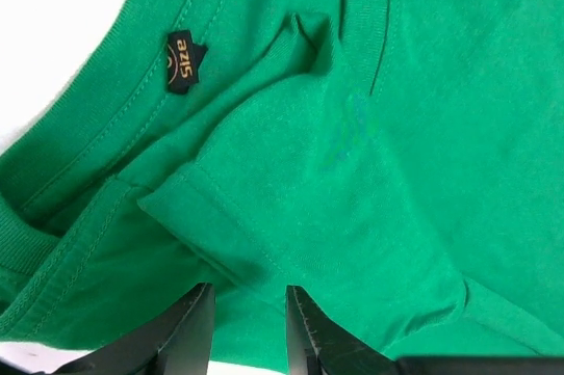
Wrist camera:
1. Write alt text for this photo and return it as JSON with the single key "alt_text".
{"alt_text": "Close-up of a crumpled green garment on a white surface, with a small black tag near its ribbed edge and two dark gripper fingers at the bottom."}
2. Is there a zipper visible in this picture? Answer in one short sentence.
No, there is no zipper visible.
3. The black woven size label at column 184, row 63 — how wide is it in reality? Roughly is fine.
About 1 cm.
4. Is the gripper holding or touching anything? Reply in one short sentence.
The dark gripper fingers are open with nothing gripped between them, though they are over the fabric and may be touching it.
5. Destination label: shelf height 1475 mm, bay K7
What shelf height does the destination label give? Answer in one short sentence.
The label gives a shelf height of 1475 mm.
